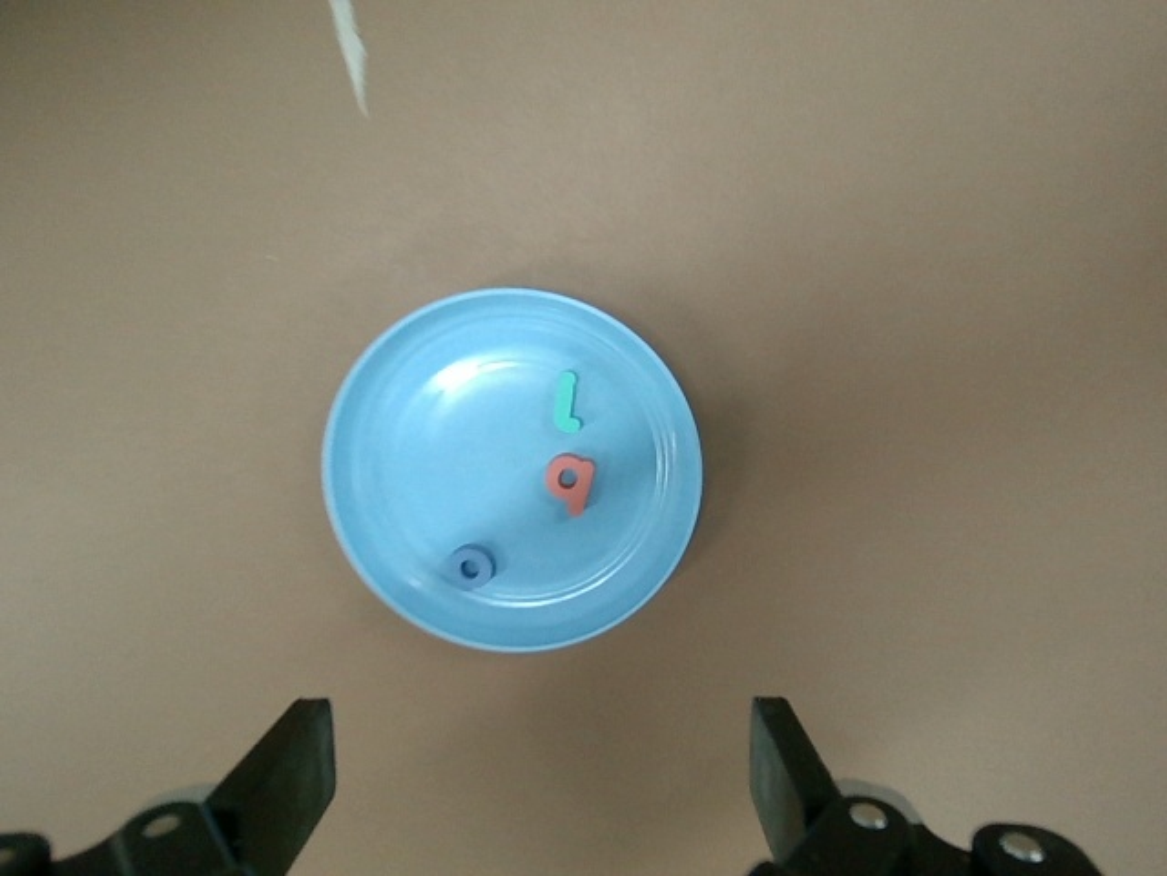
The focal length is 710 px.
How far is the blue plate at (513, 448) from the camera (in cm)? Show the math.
Physical size: about 19.5 cm
Edges: (323, 469), (701, 469)
Apparent size = 701 - 323 = 378 px
Depth = focal length * physical size / apparent size = 710 * 19.5 / 378 = 36.6 cm
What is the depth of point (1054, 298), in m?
0.376
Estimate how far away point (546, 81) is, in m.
0.346
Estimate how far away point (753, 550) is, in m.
0.404
